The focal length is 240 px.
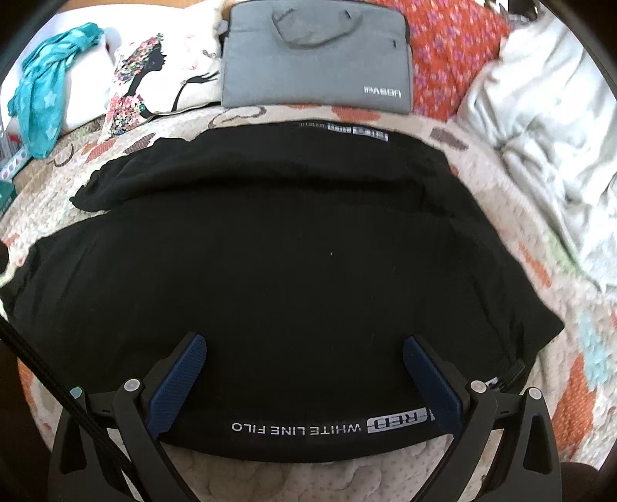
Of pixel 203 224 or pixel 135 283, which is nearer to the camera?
pixel 135 283

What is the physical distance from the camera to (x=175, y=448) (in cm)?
7.4

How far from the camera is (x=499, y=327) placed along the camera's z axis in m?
0.106

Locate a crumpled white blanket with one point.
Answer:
(547,135)

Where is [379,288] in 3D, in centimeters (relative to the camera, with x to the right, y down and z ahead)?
(4.1, 1.2, 12.7)

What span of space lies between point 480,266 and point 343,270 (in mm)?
94

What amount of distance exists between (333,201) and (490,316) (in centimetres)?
13.4

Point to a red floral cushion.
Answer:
[455,50]

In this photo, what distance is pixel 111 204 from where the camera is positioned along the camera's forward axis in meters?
0.191

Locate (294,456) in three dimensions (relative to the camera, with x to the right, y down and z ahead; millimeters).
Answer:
(-4, 80, 77)

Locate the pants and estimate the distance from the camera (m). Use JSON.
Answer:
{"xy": [289, 270], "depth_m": 0.136}

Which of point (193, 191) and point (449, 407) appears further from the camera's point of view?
point (193, 191)

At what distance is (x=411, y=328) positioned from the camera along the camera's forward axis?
11.3 cm

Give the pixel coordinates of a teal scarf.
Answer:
[42,100]

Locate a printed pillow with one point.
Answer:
(143, 85)

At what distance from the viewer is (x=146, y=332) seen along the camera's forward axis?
0.361ft

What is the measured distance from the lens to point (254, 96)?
0.364m

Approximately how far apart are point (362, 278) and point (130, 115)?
60.6 centimetres

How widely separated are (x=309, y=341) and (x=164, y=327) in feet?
0.266

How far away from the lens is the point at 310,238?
5.88 inches

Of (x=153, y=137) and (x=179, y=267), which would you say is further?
(x=153, y=137)

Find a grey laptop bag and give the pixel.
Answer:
[316,58]

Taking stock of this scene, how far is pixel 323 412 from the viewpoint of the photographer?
9.0cm
